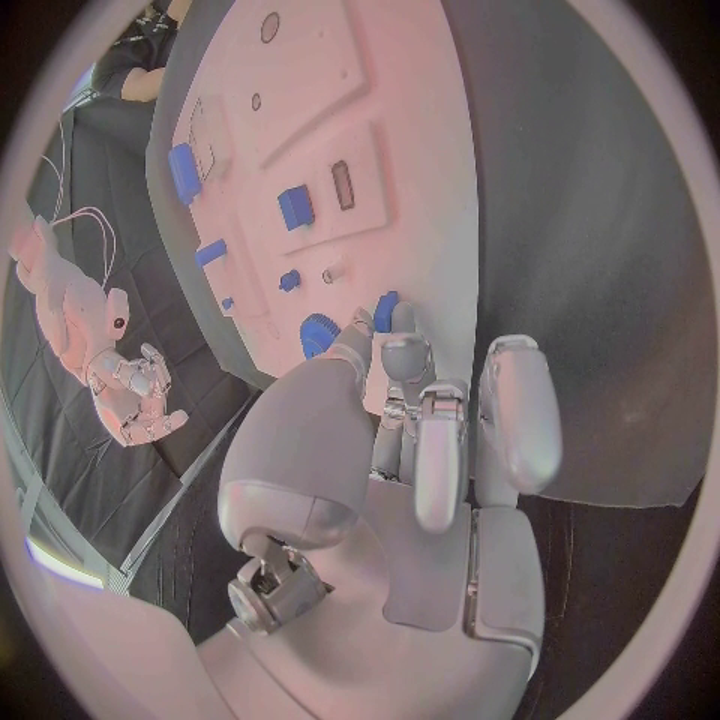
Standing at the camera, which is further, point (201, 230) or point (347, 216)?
point (201, 230)

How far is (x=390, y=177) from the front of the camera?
0.327 ft

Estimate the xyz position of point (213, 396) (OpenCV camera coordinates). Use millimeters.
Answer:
(-909, 173, 1033)

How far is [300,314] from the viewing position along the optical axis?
21.3 centimetres

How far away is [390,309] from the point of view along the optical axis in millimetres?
133

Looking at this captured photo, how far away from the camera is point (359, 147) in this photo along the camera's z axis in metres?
0.093

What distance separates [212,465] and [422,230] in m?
1.219

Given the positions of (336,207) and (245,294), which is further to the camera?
(245,294)

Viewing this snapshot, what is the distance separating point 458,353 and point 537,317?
0.059 m

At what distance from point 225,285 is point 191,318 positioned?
0.943m

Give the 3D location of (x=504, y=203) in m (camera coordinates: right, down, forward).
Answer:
(0.076, -0.068, 0.081)

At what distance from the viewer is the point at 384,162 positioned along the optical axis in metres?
0.096

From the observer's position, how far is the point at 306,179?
119 mm

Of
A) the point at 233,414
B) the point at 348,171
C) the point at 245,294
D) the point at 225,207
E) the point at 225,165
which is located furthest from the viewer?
the point at 233,414

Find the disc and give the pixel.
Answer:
(318,332)

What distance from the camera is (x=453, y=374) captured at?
14.6 centimetres

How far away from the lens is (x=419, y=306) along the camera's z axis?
0.136 meters

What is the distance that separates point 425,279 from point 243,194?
7.51 inches
